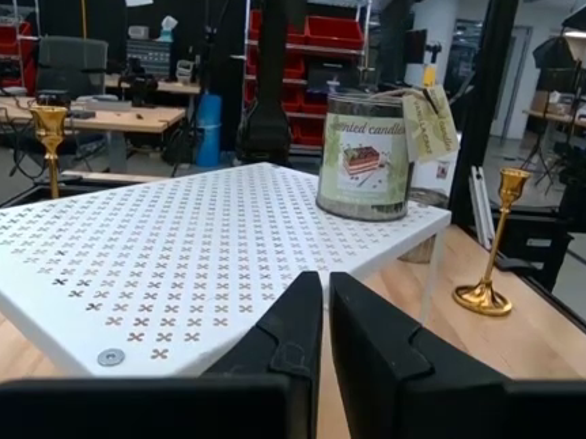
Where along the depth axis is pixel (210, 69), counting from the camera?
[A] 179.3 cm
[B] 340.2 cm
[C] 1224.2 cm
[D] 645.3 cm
B
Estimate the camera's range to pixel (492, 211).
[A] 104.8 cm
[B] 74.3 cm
B
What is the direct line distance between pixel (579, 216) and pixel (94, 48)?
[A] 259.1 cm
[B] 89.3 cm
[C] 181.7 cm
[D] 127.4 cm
A
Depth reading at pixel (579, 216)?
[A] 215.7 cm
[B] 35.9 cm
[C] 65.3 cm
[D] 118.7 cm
C
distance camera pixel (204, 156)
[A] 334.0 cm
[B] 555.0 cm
A
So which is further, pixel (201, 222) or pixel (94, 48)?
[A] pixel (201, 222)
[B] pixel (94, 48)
B
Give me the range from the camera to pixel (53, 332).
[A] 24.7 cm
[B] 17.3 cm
B
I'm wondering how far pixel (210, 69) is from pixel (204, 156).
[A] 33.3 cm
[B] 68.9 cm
B
